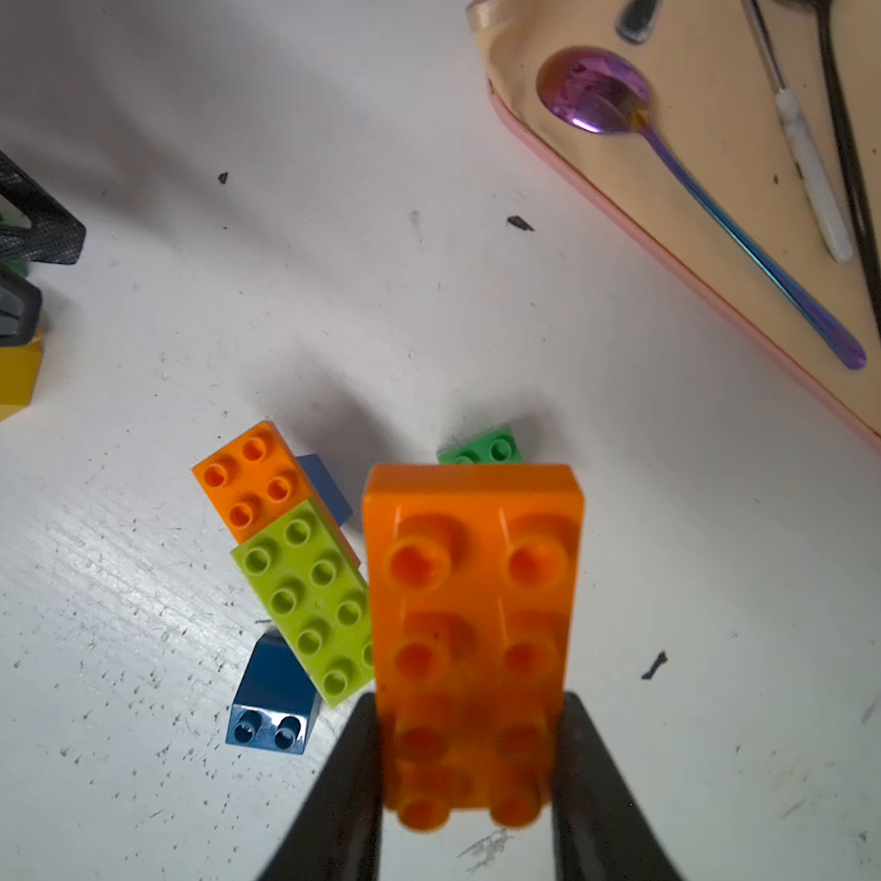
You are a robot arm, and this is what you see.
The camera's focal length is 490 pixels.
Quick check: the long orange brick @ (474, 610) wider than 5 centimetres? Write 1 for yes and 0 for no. 0
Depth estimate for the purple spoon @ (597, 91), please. 23.0 centimetres
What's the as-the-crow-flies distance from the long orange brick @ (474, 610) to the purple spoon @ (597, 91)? 24.0 centimetres
